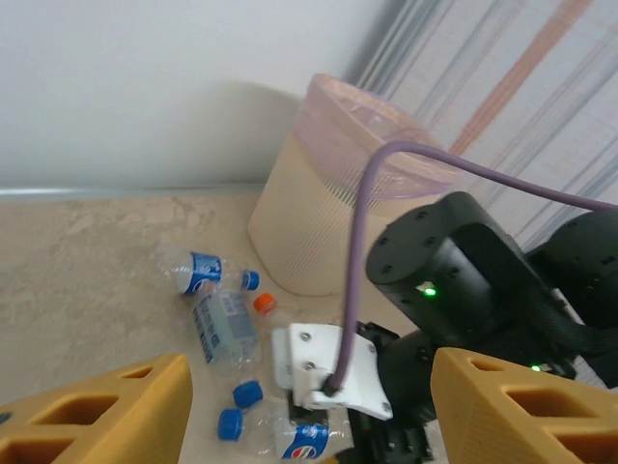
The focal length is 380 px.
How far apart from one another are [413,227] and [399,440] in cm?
14.2

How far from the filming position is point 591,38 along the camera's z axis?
609 millimetres

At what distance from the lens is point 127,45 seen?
55.2 cm

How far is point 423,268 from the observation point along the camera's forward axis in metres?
0.182

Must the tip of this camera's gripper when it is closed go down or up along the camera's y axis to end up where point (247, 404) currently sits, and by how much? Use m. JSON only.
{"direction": "down", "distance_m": 0.159}

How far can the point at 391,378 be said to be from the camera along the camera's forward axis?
24.6 centimetres

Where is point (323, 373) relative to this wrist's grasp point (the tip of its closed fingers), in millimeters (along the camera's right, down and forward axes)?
(10, 49, 123)

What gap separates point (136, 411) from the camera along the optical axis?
67 millimetres

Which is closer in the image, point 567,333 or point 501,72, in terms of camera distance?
point 567,333

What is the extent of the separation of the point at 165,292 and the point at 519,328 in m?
0.438

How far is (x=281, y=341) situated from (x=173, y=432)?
0.159 m

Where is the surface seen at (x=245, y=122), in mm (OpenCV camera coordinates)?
(-127, -229, 803)

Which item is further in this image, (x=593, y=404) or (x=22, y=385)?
(x=22, y=385)

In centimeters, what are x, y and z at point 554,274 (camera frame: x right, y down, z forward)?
(14.6, 2.6, 21.8)

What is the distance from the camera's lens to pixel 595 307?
189mm

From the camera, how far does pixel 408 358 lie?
0.243 meters

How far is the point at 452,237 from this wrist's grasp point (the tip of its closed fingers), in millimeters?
119

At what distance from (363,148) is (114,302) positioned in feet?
1.199

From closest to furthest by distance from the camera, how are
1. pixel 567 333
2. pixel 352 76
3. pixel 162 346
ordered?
pixel 567 333, pixel 162 346, pixel 352 76

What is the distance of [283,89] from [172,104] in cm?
24.4

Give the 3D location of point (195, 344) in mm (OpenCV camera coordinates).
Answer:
(-138, 145, 474)

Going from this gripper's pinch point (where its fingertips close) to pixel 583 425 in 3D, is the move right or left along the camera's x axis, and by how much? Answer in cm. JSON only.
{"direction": "right", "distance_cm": 4.2}

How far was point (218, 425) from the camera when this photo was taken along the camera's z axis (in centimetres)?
39.4

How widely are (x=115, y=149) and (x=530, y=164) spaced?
744 mm

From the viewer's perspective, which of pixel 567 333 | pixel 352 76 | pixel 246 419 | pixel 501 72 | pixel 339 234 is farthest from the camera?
pixel 352 76

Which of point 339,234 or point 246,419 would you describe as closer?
point 246,419

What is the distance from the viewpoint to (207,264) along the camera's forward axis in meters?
0.511
